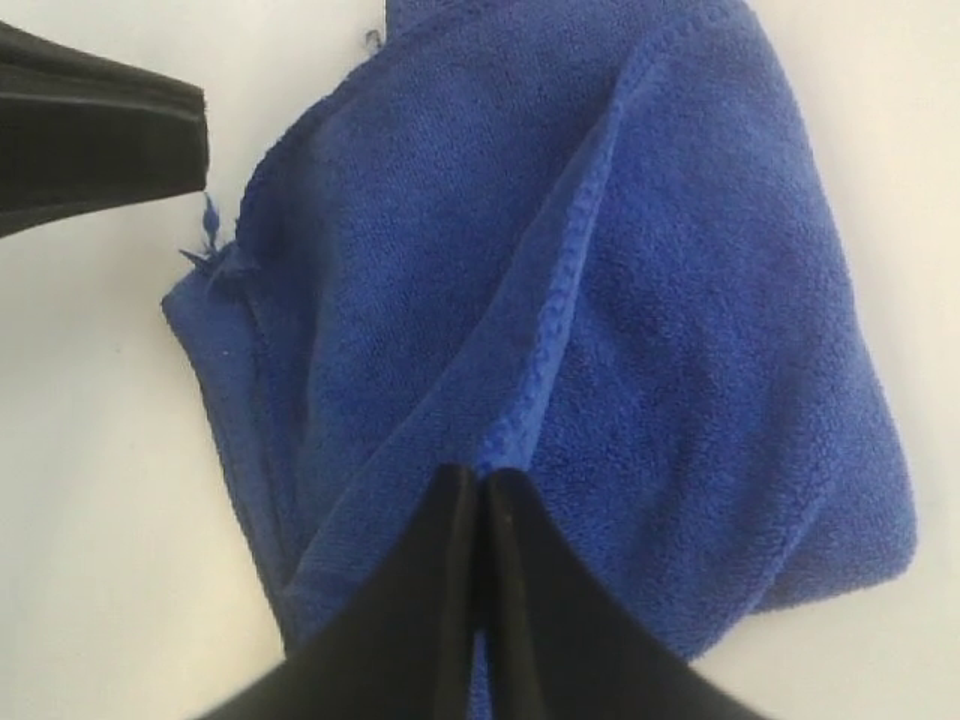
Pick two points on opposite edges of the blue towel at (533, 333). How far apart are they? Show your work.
Actual size ~ 17.3 cm
Endpoints: (214, 433), (837, 239)
Size in pixels = sqrt((837 - 214)**2 + (433 - 239)**2) = 653 px
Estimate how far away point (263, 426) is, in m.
0.211
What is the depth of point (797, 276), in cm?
16.8
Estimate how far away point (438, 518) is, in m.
0.097
